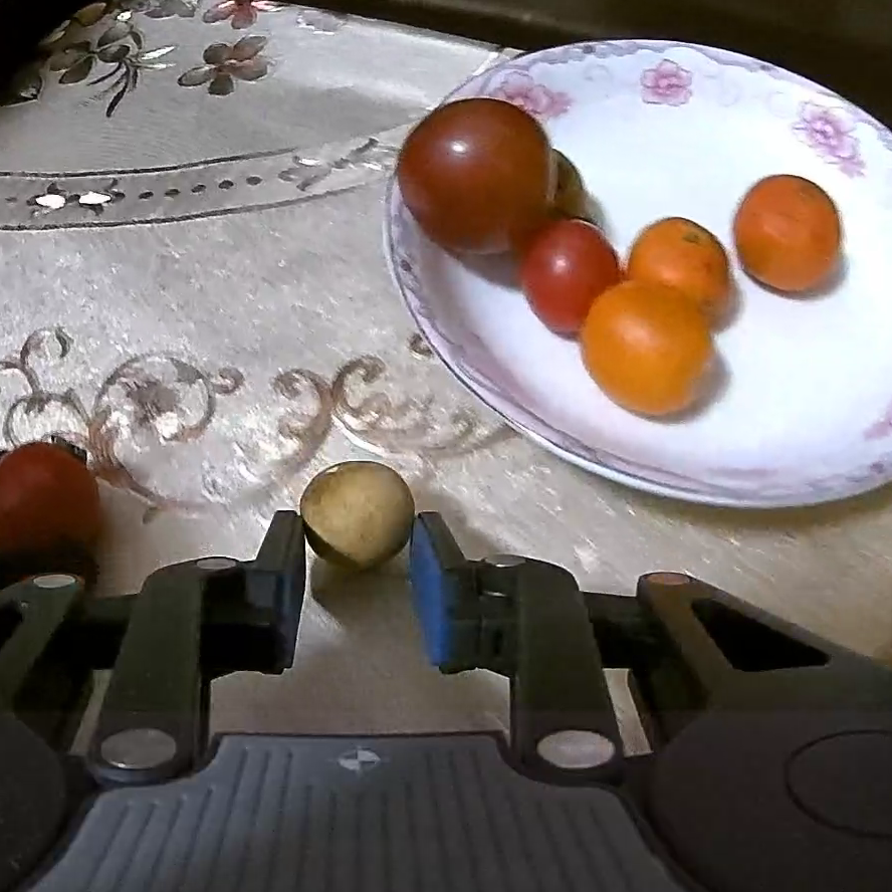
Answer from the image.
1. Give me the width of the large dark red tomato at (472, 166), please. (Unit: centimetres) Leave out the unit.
4.1
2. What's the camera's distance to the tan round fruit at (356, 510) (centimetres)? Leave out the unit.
13.4
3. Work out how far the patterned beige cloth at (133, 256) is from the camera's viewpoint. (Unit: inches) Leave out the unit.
9.7
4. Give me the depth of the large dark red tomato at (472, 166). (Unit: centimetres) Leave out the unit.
18.2
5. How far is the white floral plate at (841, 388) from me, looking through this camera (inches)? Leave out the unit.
6.9
